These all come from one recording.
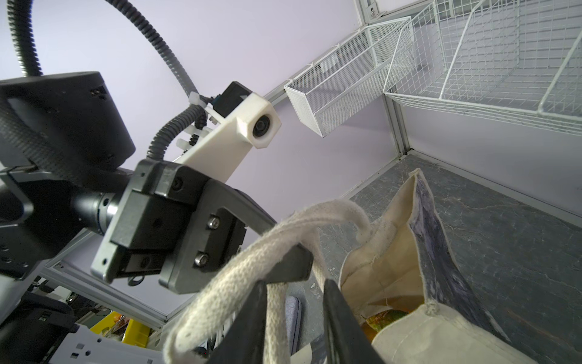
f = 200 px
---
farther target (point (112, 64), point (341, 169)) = Point (341, 169).
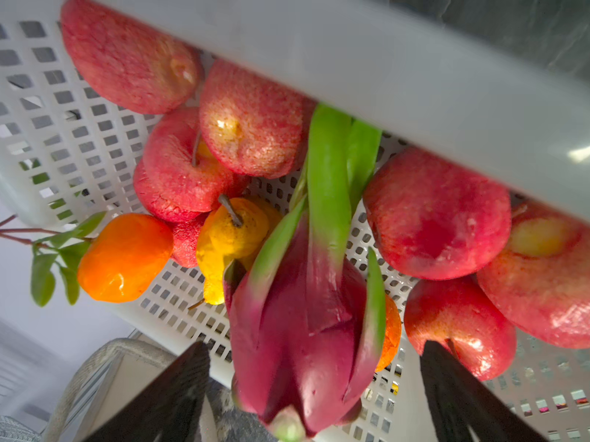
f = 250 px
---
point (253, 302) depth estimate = 11.4cm.
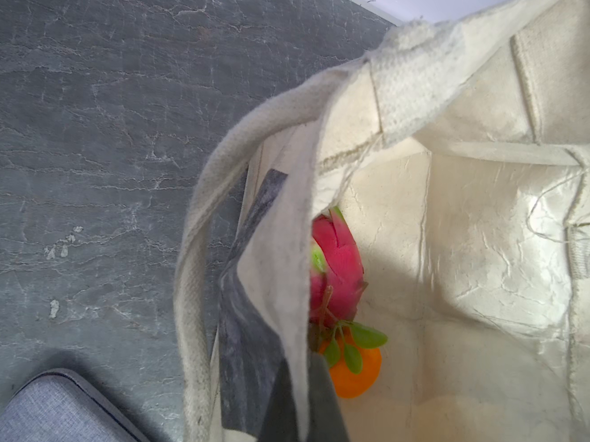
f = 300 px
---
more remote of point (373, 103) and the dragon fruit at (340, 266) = The dragon fruit at (340, 266).
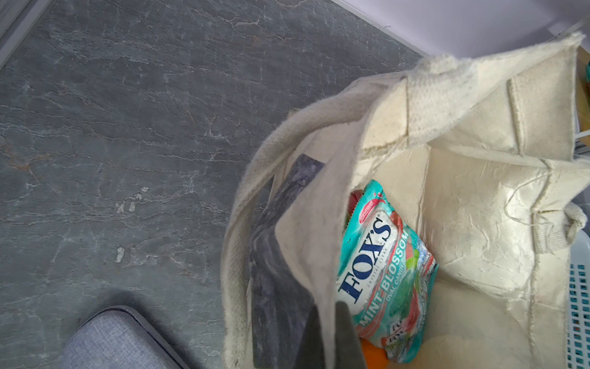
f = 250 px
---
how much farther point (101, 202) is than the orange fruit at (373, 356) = 4.7cm.
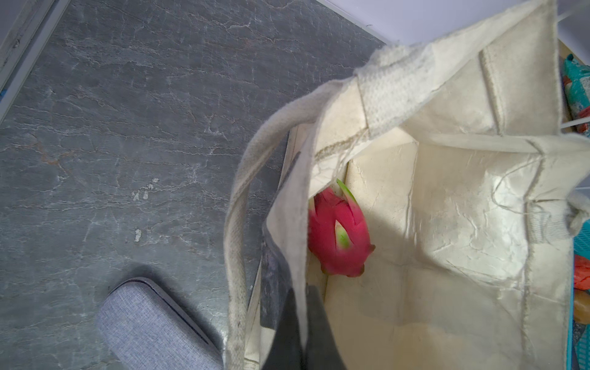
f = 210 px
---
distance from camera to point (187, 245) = 28.1cm.
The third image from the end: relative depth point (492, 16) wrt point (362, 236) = -26.6cm.
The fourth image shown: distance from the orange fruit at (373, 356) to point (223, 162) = 27.2cm.
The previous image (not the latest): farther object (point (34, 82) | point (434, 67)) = Point (34, 82).
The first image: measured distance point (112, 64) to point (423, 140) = 81.6cm.
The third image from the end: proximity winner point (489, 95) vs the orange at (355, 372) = Point (489, 95).
